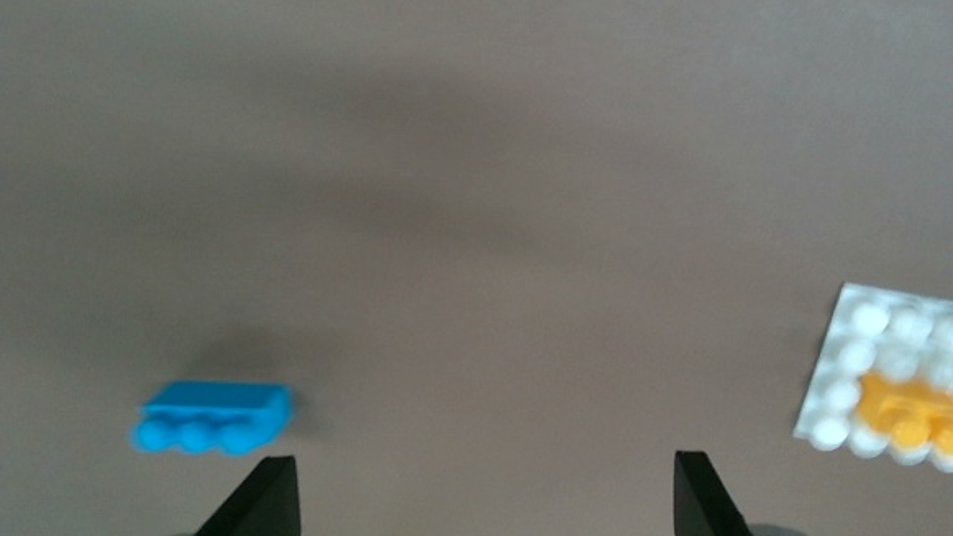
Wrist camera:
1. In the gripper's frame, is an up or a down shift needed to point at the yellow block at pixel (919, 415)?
down
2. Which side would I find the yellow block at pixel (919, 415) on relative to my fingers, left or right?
right
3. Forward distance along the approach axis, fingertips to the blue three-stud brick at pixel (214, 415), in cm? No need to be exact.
31 centimeters
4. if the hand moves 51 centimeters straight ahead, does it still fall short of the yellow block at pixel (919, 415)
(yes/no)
no
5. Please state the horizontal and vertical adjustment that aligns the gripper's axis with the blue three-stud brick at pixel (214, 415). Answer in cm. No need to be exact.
left 23 centimeters; down 11 centimeters
